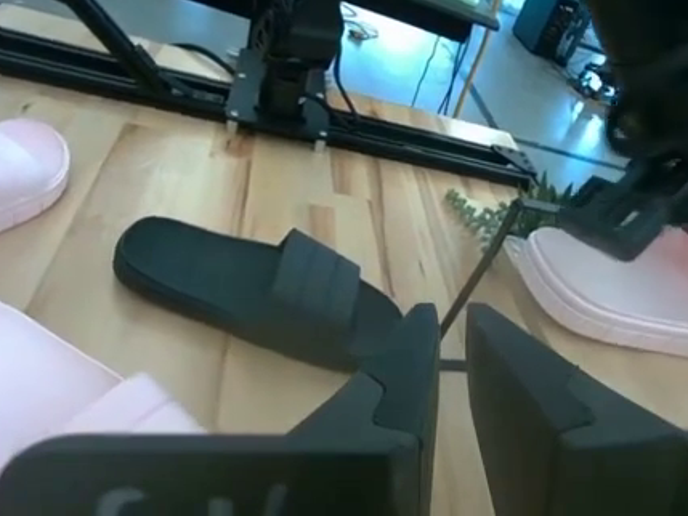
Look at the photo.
which object is farther from the fingertips, the textured footbed near (204, 273) or the shelved pink slide near (677, 302)? just the name please. -> textured footbed
right or left: where does the black slide near (281, 294) have to go to get to the shelved pink slide near (677, 302)? -> right
